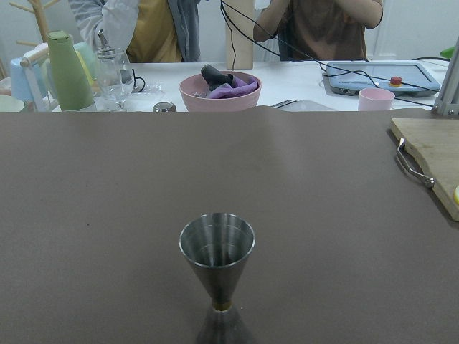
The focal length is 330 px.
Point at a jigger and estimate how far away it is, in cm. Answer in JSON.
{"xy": [217, 241], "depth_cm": 23.3}
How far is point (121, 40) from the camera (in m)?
1.157
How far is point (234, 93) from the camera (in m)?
0.739
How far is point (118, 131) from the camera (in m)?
0.582
